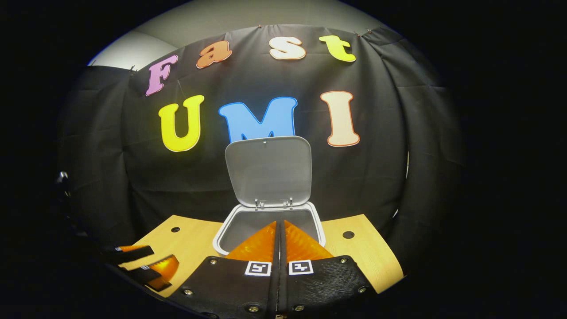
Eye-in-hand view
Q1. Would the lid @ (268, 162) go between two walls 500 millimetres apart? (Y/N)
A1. Y

